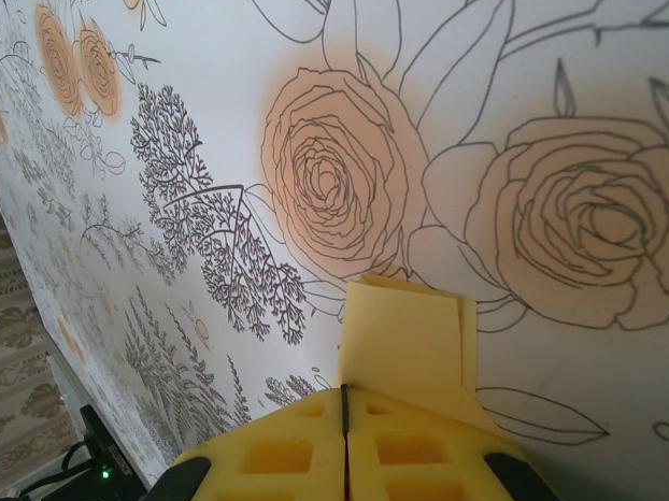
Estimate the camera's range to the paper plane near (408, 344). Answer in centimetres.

That's 7 cm.

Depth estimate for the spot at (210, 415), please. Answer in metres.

Somewhere near 0.17 m.

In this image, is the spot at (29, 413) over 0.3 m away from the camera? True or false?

True

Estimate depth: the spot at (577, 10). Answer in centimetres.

I'd say 4 cm.

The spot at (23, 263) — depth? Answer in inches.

18 in from the camera.

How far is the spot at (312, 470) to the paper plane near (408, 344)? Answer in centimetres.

Somewhere around 3 cm.

